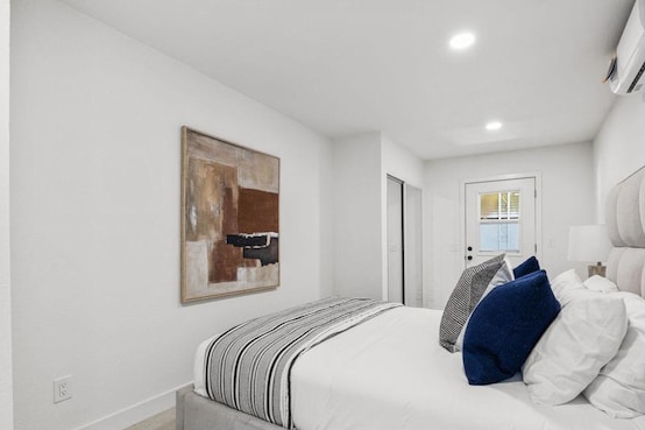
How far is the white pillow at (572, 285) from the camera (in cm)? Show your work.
Endpoints: (555, 296), (583, 280)
Real size ≈ 15.9 cm
Size in pixels = √((583 − 555)² + (296 − 280)²) = 32 px
Focal length ≈ 350 px
Depth = focal length × real size / size in pixels = 350 × 15.9 / 32 = 173.9 cm
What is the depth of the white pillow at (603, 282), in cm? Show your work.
Endpoints: (583, 281), (618, 290)
Real size ≈ 22.8 cm
Size in pixels = √((618 − 583)² + (290 − 281)²) = 36 px
Depth = focal length × real size / size in pixels = 350 × 22.8 / 36 = 221.7 cm
